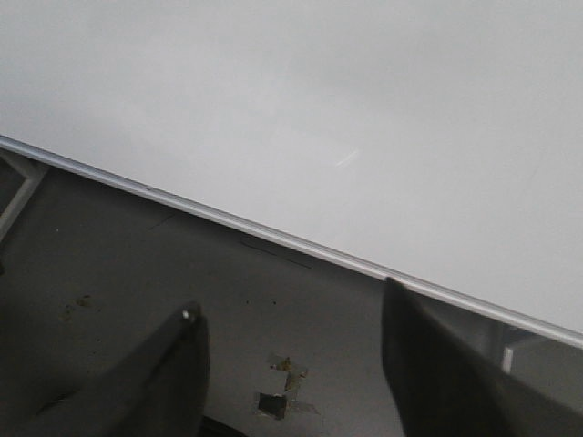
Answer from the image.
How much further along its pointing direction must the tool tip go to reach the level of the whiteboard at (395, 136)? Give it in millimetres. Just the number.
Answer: 274
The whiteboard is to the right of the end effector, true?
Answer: yes
